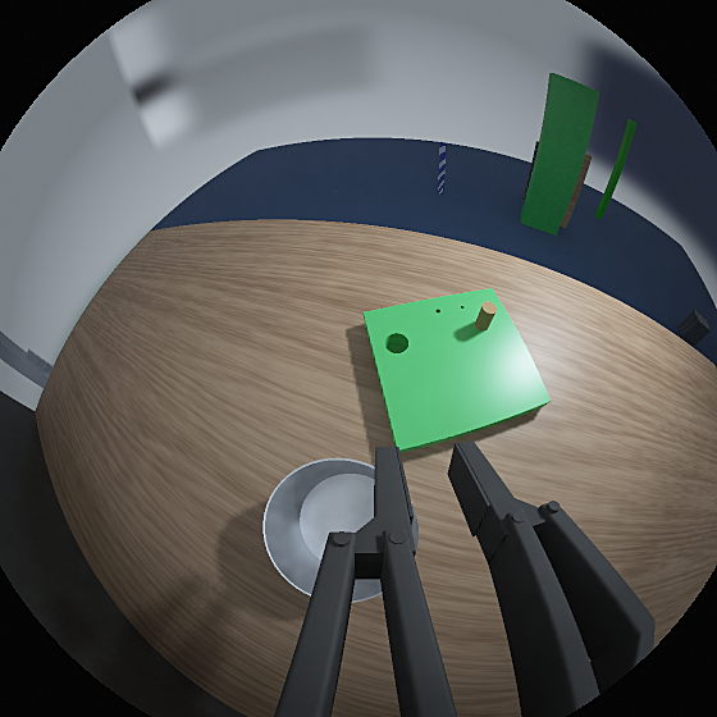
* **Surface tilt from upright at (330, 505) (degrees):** 90°
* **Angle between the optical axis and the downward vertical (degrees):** 30°
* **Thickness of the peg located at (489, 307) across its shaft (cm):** 2 cm
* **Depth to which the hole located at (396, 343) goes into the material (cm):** 2 cm
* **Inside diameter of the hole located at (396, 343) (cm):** 3 cm
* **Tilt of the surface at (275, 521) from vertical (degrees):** 3°
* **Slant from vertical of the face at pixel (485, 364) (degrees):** 90°
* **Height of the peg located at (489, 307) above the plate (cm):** 3 cm
